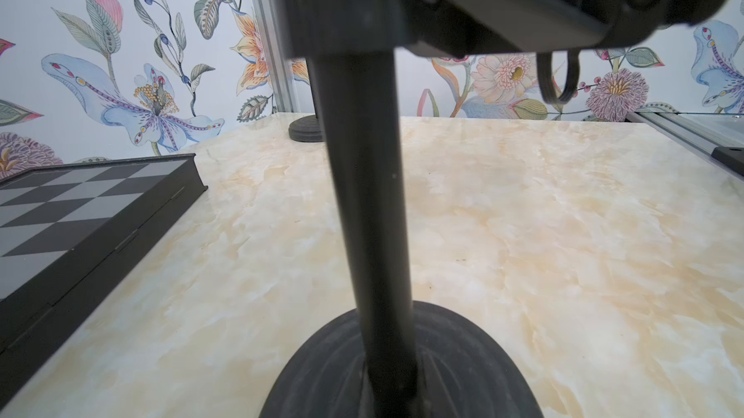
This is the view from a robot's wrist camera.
20cm forward along the gripper axis — would that still leave it short of the black-and-grey chessboard at [87, 213]? Format: JSON
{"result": false}
You're trying to reach the black-and-grey chessboard at [87, 213]. Move left or right? Format: JSON
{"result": "left"}
